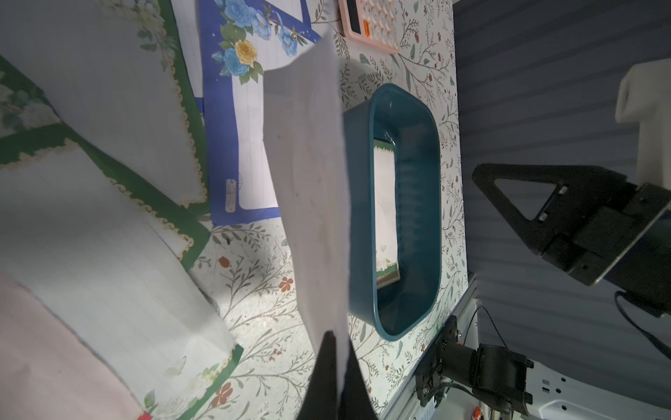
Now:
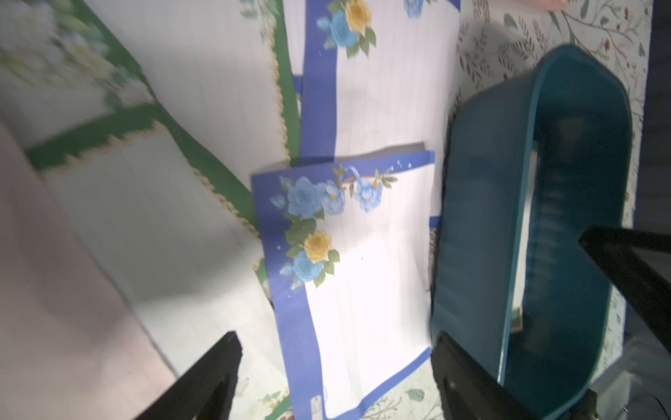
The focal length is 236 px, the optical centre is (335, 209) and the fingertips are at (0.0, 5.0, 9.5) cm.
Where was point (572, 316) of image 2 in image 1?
[426, 260]
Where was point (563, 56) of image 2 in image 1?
[387, 90]
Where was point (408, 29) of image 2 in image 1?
[287, 64]
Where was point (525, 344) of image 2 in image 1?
[403, 289]
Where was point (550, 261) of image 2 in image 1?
[414, 227]
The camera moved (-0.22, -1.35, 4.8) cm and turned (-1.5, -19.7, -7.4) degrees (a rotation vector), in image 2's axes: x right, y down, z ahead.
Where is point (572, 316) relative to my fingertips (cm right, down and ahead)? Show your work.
In image 1: (426, 260)
Lens distortion: small
Without the rotation = (426, 260) rotated by (1.5, 19.7, 7.4) degrees = (528, 284)
Parallax in x = 528 - 572 = -44 px
Pixels from centre = 528 - 335 = 193 px
Depth = (focal length · move right - pixels from centre · move ahead) / parallax = (236 · (-0.22) - 193 · 4.8) / (-44) = (-51.92 - 926.4) / (-44) = -978.32 / (-44) = 22.2 cm
Right of the camera ≈ 22.4 cm
Down from the camera ≈ 9.5 cm
Offset = (right, down, depth) - fingertips = (22.4, 9.5, 22.2) - (0.0, 5.0, 9.5) = (22.4, 4.5, 12.7) cm
Would the fingertips close on that exact spot? no
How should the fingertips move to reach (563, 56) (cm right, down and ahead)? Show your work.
In image 1: (387, 90)
Lens distortion: small
Without the rotation = (387, 90) rotated by (1.5, 19.7, 7.4) degrees = (504, 76)
Parallax in x = 504 - 563 = -59 px
Pixels from centre = 504 - 335 = 169 px
Depth = (focal length · move right - pixels from centre · move ahead) / parallax = (236 · (-0.22) - 169 · 4.8) / (-59) = (-51.92 - 811.2) / (-59) = -863.12 / (-59) = 14.6 cm
Right of the camera ≈ 14.2 cm
Down from the camera ≈ -8.9 cm
Offset = (right, down, depth) - fingertips = (14.2, -8.9, 14.6) - (0.0, 5.0, 9.5) = (14.2, -13.9, 5.1) cm
Would the fingertips close on that exact spot? no
